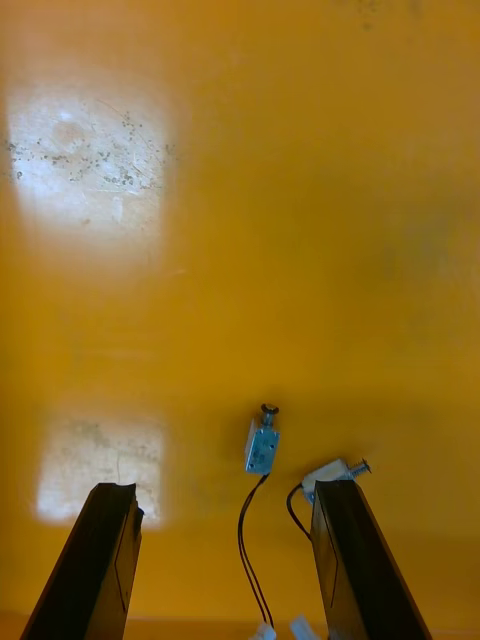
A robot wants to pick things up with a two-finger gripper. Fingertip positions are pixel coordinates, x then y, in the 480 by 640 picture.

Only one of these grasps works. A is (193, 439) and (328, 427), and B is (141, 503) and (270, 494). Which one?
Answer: A

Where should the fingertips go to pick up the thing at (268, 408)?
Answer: [[220, 430], [302, 442]]

